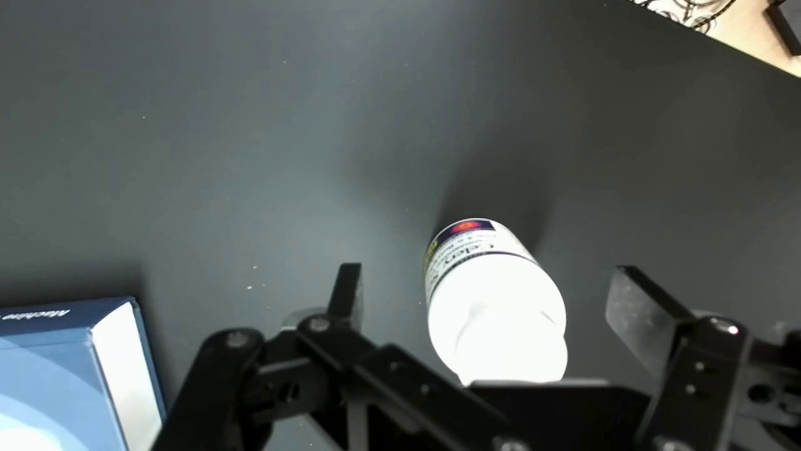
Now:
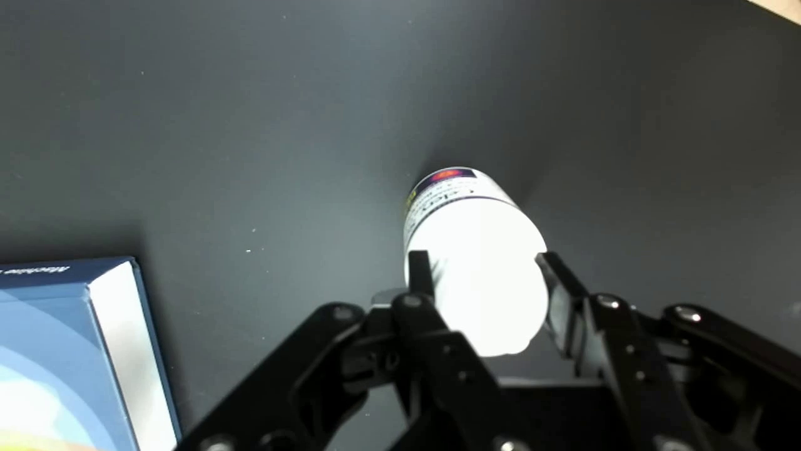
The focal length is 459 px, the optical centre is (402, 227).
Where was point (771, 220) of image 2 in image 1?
[758, 246]
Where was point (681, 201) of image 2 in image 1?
[672, 230]
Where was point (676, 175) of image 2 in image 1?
[665, 205]
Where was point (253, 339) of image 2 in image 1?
hidden
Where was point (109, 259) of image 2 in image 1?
[109, 300]
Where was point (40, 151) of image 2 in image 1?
[39, 195]
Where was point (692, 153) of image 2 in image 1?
[680, 184]
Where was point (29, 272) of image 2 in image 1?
[28, 317]
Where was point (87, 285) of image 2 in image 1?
[90, 330]
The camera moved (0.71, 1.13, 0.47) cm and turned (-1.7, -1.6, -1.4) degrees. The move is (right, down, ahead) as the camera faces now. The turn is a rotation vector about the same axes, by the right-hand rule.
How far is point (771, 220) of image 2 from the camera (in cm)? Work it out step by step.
Same point in image 1: (758, 246)
Lens distortion: small
Corrected for the turn = (758, 246) rotated by (1.7, 1.6, 1.4) degrees = (778, 242)
Disparity in y = 242 − 220 = 22 px
Pixels from centre = 242 − 227 = 15 px
Depth = (focal length × move down − pixels from centre × move ahead) / disparity = (459 × 1.13 − 15 × 0.47) / 22 = (518.67 − 7.05) / 22 = 511.62 / 22 = 23.3 cm
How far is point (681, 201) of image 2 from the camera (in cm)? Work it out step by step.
Same point in image 1: (672, 230)
Lens distortion: small
Corrected for the turn = (672, 230) rotated by (1.7, 1.6, 1.4) degrees = (690, 223)
Disparity in y = 223 − 201 = 22 px
Pixels from centre = 223 − 227 = -4 px
Depth = (focal length × move down − pixels from centre × move ahead) / disparity = (459 × 1.13 − (-4) × 0.47) / 22 = (518.67 − (-1.88)) / 22 = 520.55 / 22 = 23.7 cm
